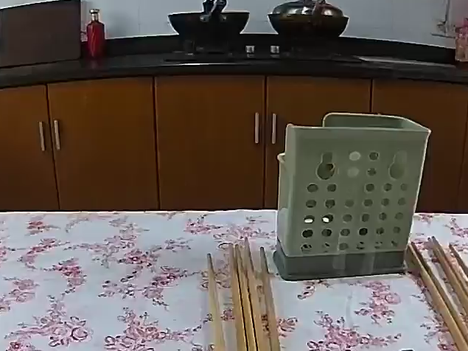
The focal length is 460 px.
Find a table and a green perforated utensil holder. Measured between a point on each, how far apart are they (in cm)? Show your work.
Table: at (78, 310), depth ≈ 37.0 cm
Green perforated utensil holder: at (351, 196), depth ≈ 38.2 cm
Gap in the image plane ≈ 25.4 cm
Depth gap = 38.2 - 37.0 = 1.2 cm
Distance = sqrt(gap in the image plane^2 + depth gap^2) = sqrt(25.4^2 + 1.2^2) = 25.4 cm
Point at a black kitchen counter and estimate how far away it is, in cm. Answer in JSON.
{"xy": [122, 63], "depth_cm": 154.8}
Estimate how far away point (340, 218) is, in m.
0.39
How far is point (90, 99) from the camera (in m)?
1.50
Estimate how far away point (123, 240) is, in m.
0.49
